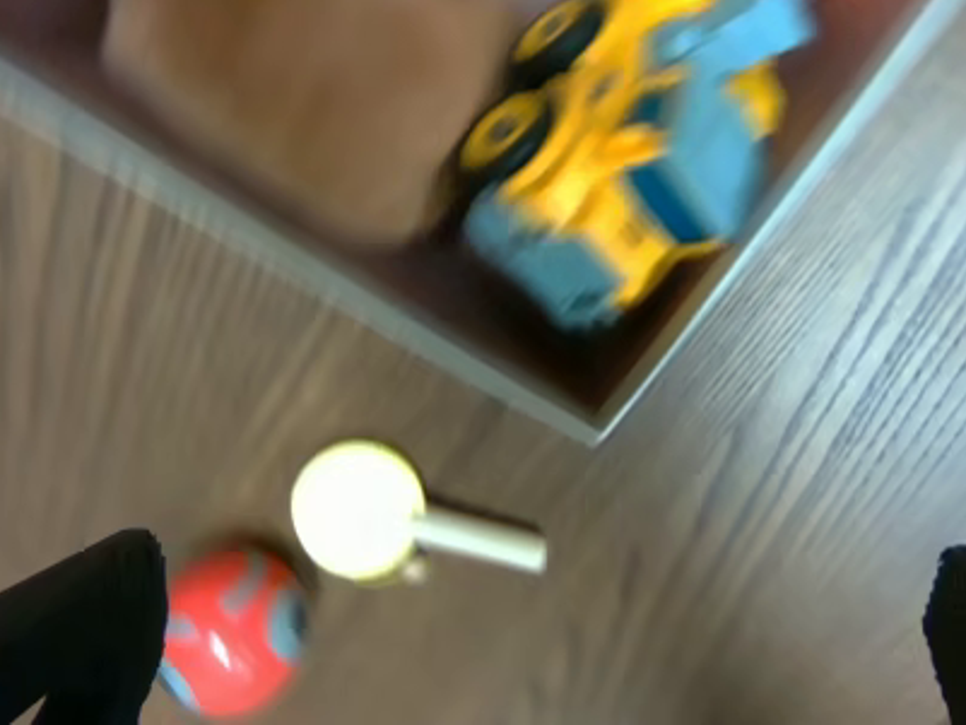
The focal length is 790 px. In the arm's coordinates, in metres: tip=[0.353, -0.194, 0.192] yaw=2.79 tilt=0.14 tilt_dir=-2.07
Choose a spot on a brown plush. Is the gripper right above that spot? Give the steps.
Brown plush: at (297, 42)
Where the gripper would land: (540, 278)
Gap right in the picture ≈ -0.057 m
Gap up in the picture ≈ 0.060 m
Picture right, in the arm's axes = (cos(yaw), sin(yaw)) = (cos(2.79), sin(2.79)) = (-0.939, 0.344)
Picture up, in the arm's axes = (-sin(yaw), cos(yaw)) = (-0.344, -0.939)
Move = gap right * picture right + gap up * picture up = -0.057 * (-0.939, 0.344) + 0.060 * (-0.344, -0.939) = (0.033, -0.076) m
Goal = tip + move = (0.353, -0.194) + (0.033, -0.076) = (0.386, -0.270) m
Length of the move = sqrt(0.033^2 + (-0.076)^2) = 0.083 m
Lined up (within 0.02 m)? 0.083 >= 0.02, so no
